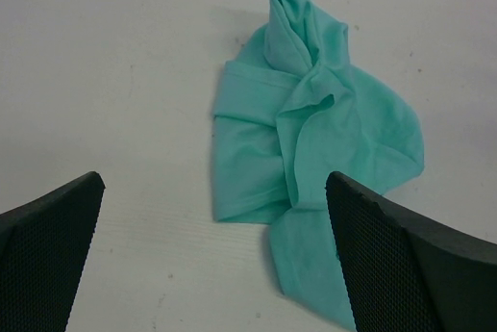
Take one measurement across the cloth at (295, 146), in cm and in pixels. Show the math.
Real size ≈ 20.3 cm
Opposite edges: (214, 112), (391, 188)
Size in pixels = √((391 − 214)² + (188 − 112)²) = 193 px
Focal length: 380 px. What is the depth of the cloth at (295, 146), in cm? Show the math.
Depth = focal length × real size / size in pixels = 380 × 20.3 / 193 = 40.0 cm
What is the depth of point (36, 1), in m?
0.441
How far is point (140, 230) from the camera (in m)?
0.370
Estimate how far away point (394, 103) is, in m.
0.438
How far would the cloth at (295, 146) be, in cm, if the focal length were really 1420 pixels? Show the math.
Depth = focal length × real size / size in pixels = 1420 × 20.3 / 193 = 149.4 cm
